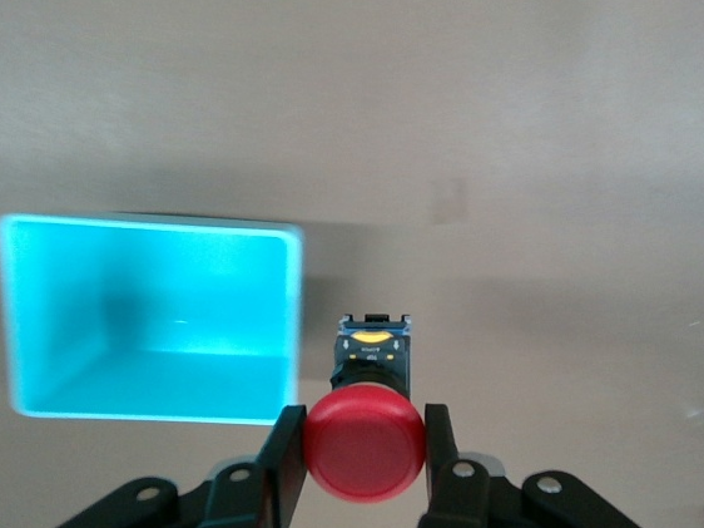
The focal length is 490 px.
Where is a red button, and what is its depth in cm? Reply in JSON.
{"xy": [365, 432], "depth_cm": 14.0}
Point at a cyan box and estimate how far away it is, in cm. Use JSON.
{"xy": [143, 315], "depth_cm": 31.5}
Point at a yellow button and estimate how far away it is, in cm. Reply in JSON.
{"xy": [365, 336], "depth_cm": 17.7}
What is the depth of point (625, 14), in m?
0.297
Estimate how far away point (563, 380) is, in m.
0.345
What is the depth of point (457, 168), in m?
0.311
